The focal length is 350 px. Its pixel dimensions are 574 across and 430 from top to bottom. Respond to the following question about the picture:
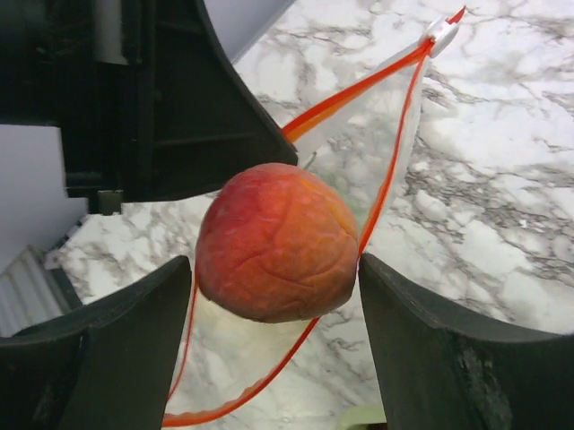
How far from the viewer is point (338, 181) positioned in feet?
1.346

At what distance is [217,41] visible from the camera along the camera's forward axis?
0.406 ft

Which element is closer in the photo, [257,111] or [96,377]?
[96,377]

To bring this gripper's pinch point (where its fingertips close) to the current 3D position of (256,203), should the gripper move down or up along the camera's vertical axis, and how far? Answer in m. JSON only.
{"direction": "up", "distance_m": 0.024}

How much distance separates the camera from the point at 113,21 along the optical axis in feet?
0.310

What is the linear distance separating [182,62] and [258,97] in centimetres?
40.5

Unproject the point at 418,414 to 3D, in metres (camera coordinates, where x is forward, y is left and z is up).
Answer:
(0.085, -0.031, -0.048)

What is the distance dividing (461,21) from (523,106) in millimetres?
153

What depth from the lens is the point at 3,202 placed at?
493 millimetres

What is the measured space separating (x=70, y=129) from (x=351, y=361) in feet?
0.996

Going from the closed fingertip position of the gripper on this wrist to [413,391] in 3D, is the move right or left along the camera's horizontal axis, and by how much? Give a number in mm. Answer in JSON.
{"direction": "right", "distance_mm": 37}

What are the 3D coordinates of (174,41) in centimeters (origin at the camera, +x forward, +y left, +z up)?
(11.9, 3.9, 6.0)

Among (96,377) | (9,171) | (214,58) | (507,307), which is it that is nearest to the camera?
(96,377)

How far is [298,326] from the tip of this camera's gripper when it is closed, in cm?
23.0

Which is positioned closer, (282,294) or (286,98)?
(282,294)

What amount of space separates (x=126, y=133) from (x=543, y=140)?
38.9cm

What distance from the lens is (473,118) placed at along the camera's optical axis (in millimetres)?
383

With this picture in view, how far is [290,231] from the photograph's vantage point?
11.9 cm

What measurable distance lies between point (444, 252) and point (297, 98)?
28.2cm

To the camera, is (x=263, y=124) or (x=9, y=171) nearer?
(x=263, y=124)

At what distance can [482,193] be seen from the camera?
1.144ft

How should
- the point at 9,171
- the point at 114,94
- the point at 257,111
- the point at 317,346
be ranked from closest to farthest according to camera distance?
the point at 114,94 < the point at 257,111 < the point at 317,346 < the point at 9,171

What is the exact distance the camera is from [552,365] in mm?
45

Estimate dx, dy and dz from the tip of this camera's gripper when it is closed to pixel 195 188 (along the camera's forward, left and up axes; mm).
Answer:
(0, 34, 32)

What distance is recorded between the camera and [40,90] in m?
0.100

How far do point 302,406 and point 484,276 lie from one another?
207 mm

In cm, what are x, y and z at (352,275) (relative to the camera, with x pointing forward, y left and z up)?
(13.2, -2.3, -2.2)
